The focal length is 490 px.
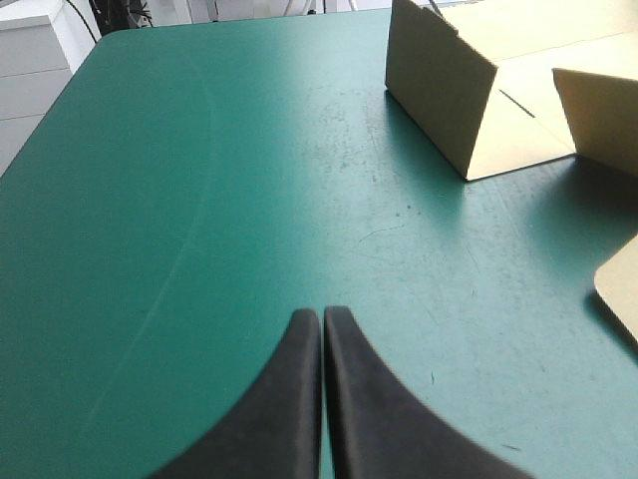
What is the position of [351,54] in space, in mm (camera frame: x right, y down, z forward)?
(45, -200, 617)

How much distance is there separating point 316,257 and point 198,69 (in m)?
0.359

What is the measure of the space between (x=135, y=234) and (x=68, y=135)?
0.626 feet

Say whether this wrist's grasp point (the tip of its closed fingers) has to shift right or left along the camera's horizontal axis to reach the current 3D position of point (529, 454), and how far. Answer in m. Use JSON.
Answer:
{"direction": "right", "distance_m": 0.108}

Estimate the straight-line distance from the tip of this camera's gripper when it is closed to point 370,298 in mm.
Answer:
219

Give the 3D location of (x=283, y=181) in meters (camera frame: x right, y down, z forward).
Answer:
(-0.028, -0.030, 0.436)

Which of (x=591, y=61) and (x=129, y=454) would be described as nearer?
(x=129, y=454)

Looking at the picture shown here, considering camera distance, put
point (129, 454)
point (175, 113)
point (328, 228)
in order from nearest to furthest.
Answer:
point (129, 454) → point (328, 228) → point (175, 113)

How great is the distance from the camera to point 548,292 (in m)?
0.329

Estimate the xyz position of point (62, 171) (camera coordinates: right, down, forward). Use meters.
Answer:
(-0.239, -0.041, 0.471)

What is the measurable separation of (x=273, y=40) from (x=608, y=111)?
432mm

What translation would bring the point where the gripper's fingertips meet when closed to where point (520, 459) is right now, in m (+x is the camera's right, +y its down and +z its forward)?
(0.103, 0.093, 0.134)

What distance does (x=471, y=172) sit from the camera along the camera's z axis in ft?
1.400

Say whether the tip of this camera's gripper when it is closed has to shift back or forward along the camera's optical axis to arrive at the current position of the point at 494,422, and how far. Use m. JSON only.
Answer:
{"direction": "forward", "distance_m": 0.149}

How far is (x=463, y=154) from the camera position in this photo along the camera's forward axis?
1.354ft

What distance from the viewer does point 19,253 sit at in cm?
39.0

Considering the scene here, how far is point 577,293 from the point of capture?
327 mm

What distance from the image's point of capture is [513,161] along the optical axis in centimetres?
43.5

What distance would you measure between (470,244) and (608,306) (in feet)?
0.309

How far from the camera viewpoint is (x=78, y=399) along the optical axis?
0.295m

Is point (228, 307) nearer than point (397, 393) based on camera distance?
No

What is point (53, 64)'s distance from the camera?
130.7cm

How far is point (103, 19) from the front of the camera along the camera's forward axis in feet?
6.564

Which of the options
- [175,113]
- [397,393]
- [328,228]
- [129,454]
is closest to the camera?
[397,393]

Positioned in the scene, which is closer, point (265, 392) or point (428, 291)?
point (265, 392)

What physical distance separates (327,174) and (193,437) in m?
0.243

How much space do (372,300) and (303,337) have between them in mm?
240
